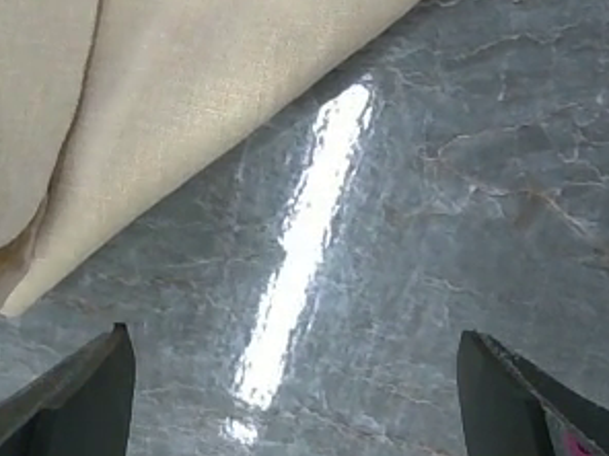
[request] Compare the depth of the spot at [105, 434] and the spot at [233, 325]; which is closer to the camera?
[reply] spot at [105, 434]
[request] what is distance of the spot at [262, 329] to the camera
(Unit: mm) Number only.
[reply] 273
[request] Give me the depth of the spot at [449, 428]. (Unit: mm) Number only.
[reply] 254
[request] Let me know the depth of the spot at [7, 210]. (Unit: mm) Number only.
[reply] 278
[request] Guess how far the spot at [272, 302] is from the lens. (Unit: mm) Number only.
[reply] 271
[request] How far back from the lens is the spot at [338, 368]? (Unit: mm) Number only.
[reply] 265
